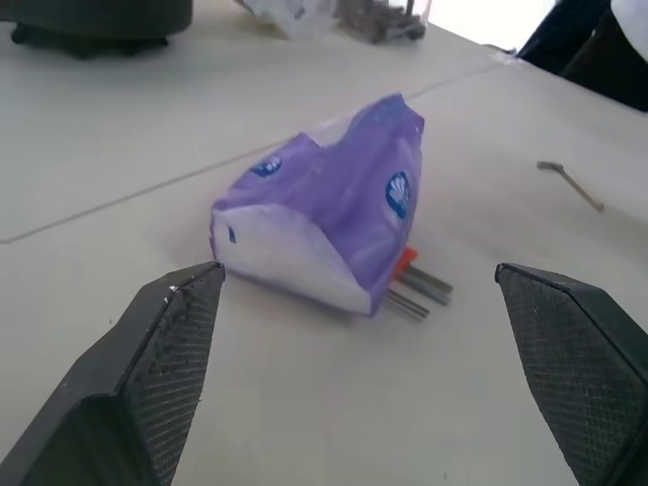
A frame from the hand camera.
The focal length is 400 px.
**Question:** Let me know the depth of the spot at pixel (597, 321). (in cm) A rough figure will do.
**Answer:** About 7 cm

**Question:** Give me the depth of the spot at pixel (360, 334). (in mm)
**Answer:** About 201 mm

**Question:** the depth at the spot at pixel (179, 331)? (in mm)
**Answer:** About 73 mm

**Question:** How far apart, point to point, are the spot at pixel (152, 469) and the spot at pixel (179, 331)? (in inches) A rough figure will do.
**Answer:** About 1 in

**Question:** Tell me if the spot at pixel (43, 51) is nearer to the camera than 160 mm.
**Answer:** Nope

